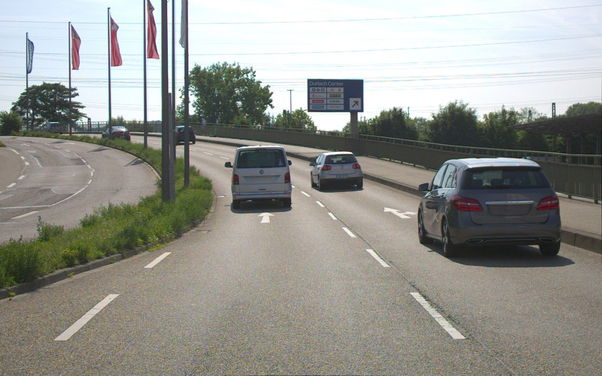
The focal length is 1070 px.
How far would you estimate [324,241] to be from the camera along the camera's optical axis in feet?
60.2

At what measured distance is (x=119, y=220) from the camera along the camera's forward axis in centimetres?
2049

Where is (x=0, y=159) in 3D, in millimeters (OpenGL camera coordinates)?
(-17874, 1502, -64253)

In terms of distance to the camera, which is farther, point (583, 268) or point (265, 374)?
point (583, 268)

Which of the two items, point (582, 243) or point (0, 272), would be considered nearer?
point (0, 272)

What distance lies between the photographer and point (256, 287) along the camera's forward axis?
12.1m

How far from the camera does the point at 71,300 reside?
1091 cm

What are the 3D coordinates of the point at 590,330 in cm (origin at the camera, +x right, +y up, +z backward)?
(254, -126, -937)

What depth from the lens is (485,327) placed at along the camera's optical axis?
955 centimetres

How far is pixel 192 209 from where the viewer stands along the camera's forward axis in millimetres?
23337

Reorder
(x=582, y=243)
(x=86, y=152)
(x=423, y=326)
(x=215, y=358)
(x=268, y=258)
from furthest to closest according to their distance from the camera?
(x=86, y=152)
(x=582, y=243)
(x=268, y=258)
(x=423, y=326)
(x=215, y=358)

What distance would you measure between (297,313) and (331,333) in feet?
3.61

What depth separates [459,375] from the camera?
24.5 ft

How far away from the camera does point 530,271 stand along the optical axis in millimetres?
13577

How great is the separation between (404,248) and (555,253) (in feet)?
7.77

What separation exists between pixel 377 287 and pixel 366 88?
179ft

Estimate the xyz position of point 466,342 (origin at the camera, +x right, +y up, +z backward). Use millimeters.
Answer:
(1367, -1284, -8753)

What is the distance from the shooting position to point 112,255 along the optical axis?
15573mm

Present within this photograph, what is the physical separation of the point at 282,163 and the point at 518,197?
1731 centimetres

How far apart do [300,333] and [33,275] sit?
15.2 feet

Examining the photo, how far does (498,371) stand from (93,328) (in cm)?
365

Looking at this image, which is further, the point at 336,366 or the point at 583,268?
the point at 583,268

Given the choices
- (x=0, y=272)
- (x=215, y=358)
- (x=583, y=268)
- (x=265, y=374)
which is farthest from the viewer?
(x=583, y=268)
